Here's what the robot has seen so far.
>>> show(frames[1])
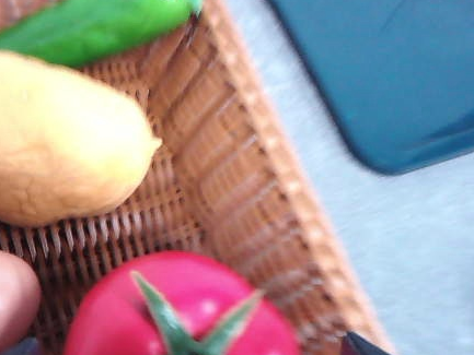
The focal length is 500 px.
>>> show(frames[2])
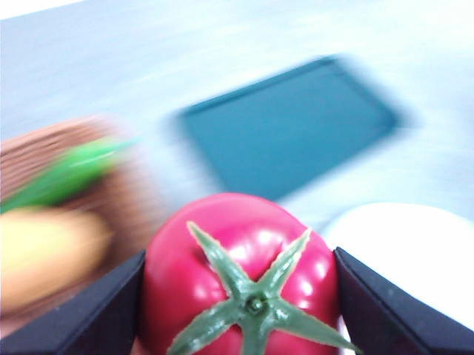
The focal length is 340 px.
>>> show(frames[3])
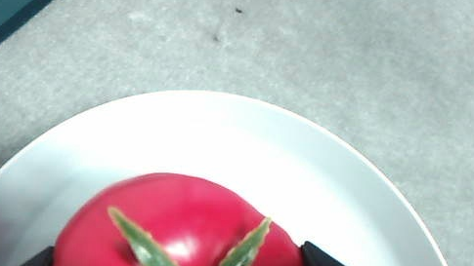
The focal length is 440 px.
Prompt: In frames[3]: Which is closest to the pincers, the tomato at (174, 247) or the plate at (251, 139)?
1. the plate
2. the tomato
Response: 2. the tomato

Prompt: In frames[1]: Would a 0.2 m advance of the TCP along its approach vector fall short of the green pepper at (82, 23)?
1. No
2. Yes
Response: 1. No

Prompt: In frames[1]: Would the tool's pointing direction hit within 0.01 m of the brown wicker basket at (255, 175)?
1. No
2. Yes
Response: 1. No

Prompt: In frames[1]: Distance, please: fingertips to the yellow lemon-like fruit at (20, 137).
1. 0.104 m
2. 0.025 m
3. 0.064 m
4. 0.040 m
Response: 1. 0.104 m

